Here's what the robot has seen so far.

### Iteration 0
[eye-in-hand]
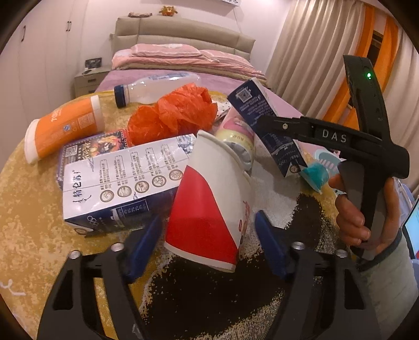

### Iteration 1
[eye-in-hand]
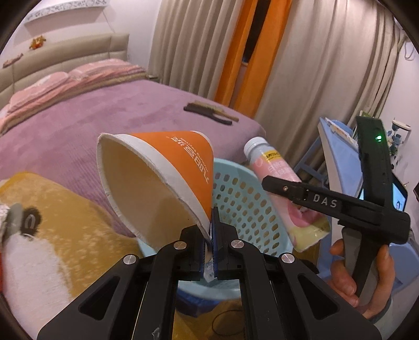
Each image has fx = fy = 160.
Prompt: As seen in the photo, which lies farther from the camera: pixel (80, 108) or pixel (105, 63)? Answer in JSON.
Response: {"result": "pixel (105, 63)"}

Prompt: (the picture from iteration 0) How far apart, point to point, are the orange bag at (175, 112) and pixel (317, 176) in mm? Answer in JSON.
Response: {"result_mm": 203}

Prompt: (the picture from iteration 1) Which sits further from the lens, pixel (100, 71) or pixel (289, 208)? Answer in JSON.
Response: {"result": "pixel (100, 71)"}

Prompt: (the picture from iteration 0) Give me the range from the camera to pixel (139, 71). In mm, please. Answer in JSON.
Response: {"result_mm": 1049}

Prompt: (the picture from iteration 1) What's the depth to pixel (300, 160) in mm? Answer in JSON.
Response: {"result_mm": 1523}

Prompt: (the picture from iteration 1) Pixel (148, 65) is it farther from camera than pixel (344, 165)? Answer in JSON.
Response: {"result": true}

